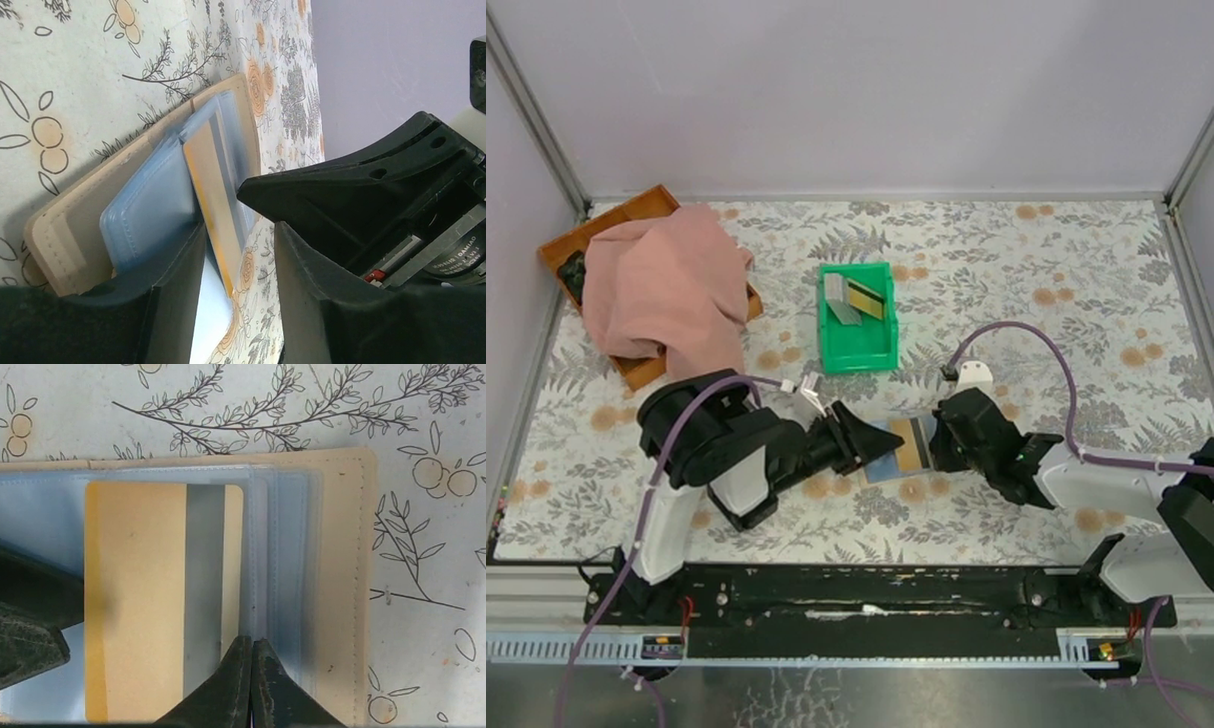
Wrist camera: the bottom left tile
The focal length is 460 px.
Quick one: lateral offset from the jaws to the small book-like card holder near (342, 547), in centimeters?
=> right by 2.9
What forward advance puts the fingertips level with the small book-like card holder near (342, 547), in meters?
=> 0.023
